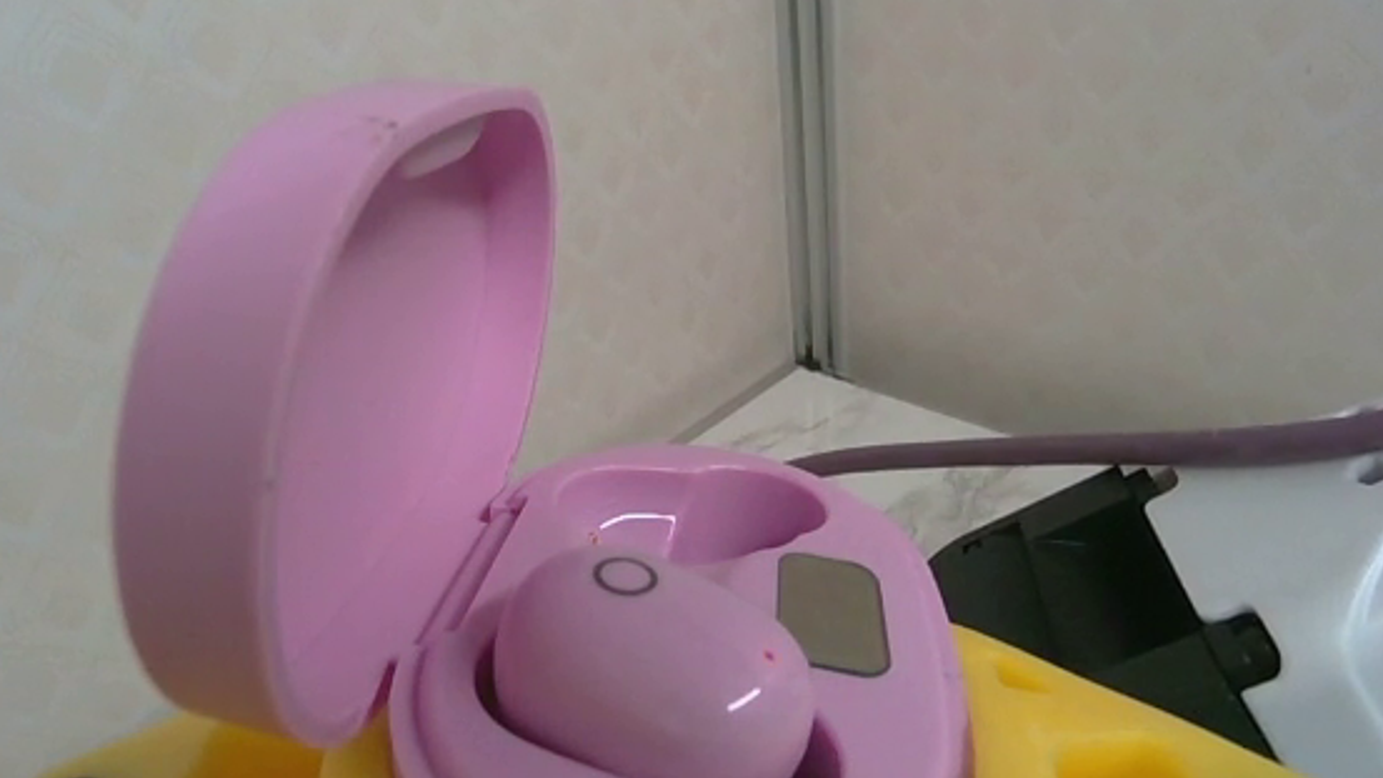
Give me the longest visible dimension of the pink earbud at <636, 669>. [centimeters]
2.1 cm.
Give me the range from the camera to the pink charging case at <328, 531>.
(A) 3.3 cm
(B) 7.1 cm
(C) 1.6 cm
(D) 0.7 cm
B
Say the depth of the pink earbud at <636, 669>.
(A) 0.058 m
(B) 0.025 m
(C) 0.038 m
A
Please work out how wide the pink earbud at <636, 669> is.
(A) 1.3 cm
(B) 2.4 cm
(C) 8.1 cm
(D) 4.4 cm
A
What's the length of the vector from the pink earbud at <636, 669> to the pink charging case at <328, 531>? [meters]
0.027 m.
